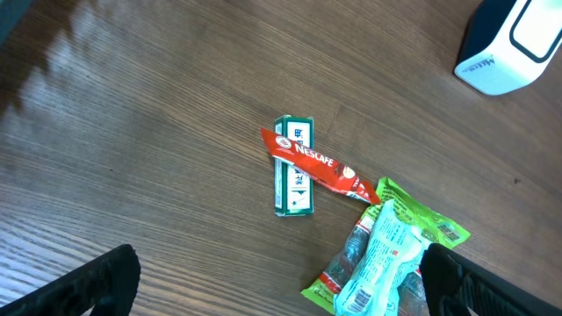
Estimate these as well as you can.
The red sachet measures 25 mm across.
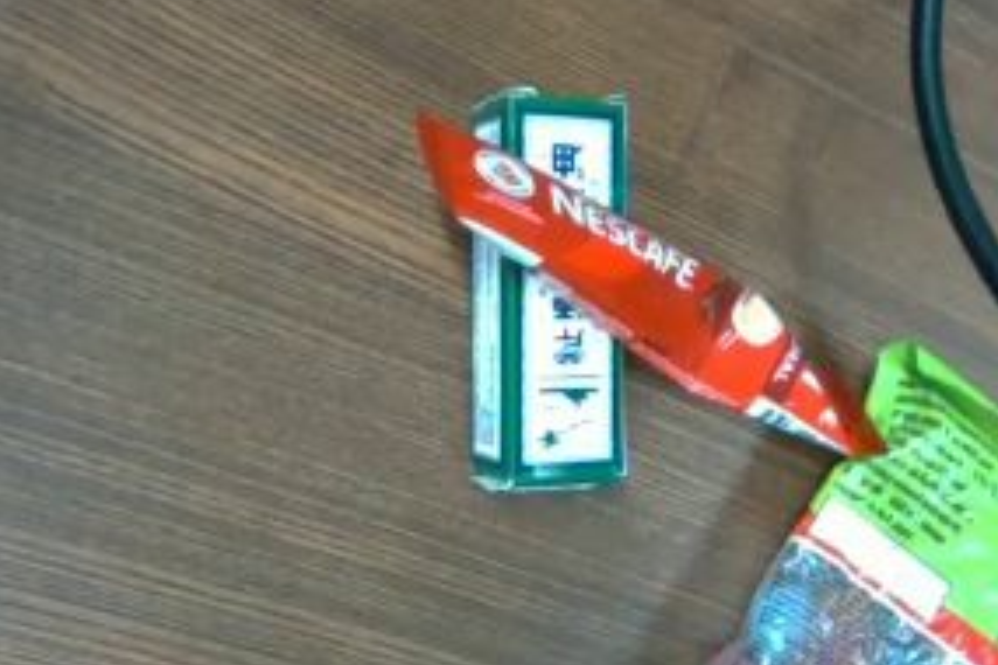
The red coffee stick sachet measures 26 mm across.
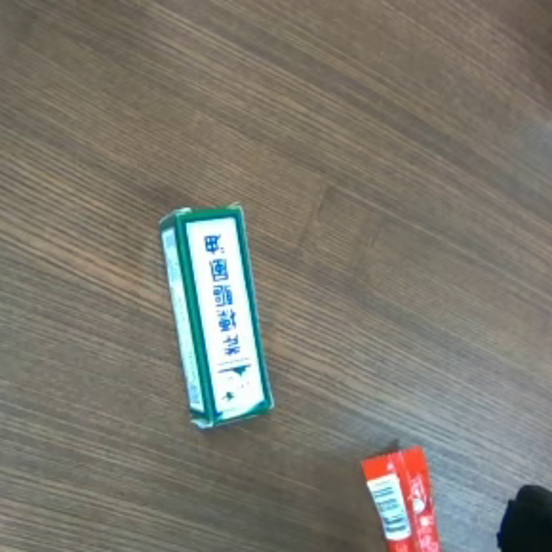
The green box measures 36 mm across.
